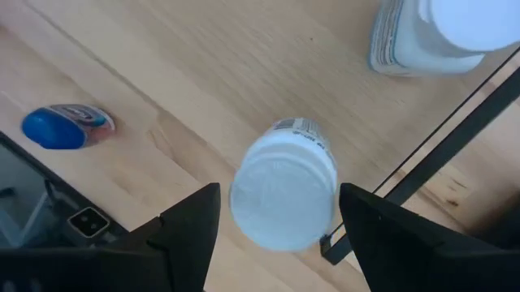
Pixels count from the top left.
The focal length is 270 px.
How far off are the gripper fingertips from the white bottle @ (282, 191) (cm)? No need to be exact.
1

